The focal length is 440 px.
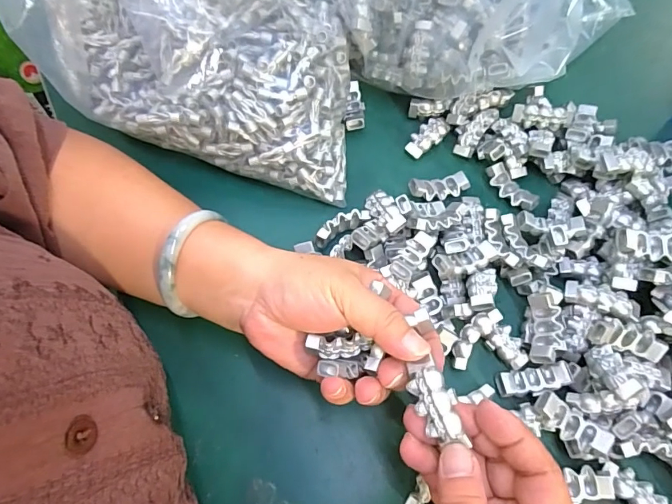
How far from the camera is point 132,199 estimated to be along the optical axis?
274 mm

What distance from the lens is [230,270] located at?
25.3 cm

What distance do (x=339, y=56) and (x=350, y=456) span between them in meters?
0.290

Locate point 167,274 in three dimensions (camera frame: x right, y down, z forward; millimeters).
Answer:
(-97, 13, 255)

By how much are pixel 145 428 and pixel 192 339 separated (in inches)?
4.32

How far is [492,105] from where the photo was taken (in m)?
0.382

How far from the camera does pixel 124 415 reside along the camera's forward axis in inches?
7.69

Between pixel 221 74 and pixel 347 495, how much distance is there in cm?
29.3

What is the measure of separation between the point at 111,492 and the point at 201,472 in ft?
0.357

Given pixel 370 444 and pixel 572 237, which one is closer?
pixel 370 444

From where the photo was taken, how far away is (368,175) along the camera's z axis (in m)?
0.373

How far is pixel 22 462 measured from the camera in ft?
0.531

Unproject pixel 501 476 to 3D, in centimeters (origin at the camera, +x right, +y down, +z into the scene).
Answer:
(8.0, 10.9, 21.5)

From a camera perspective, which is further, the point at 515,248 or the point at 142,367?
the point at 515,248

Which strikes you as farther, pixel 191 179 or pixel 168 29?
pixel 191 179

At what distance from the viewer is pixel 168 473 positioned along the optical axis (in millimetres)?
205

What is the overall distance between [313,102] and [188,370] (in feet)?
0.686

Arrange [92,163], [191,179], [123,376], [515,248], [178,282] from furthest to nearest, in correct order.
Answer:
[191,179]
[515,248]
[92,163]
[178,282]
[123,376]

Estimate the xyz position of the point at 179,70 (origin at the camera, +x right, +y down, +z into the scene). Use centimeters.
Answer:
(-10.8, -12.5, 30.6)

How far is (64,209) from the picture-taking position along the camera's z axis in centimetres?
26.6

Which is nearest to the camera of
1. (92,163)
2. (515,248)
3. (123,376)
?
(123,376)

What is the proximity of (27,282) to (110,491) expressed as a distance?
0.095m

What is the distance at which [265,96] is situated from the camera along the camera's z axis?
0.312 meters
